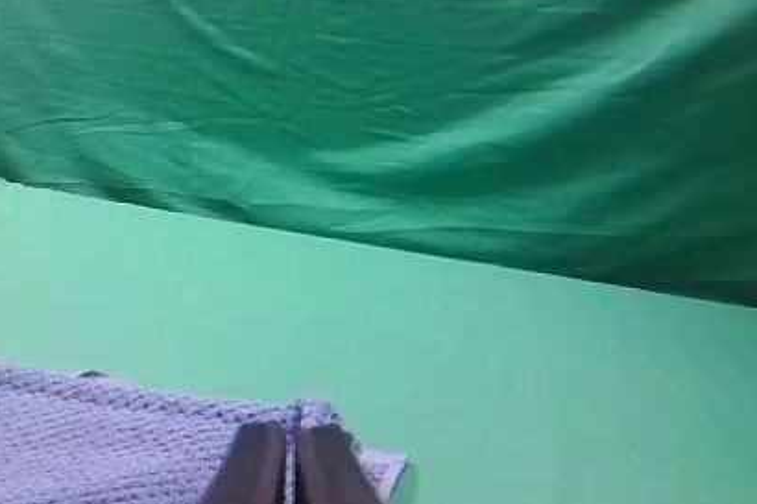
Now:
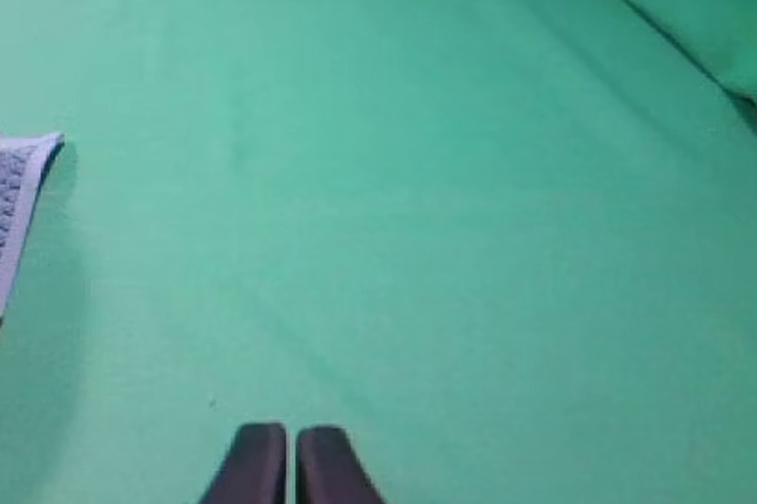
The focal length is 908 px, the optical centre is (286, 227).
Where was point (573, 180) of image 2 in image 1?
out of view
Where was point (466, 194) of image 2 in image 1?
out of view
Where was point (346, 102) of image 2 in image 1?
[666, 488]
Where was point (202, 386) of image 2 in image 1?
out of view
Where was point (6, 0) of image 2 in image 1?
[374, 303]
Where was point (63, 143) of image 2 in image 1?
[408, 465]
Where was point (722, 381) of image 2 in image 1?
out of view
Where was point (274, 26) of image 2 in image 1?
[605, 384]
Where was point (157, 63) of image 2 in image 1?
[495, 400]
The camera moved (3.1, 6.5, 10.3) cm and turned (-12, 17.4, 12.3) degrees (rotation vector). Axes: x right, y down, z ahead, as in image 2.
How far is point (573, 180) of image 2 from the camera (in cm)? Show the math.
In image 1: out of view, so can't triangulate
Depth by eye ≈ 40.0 cm
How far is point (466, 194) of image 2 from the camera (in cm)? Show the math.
In image 1: out of view, so can't triangulate
Depth by eye ≈ 39.4 cm
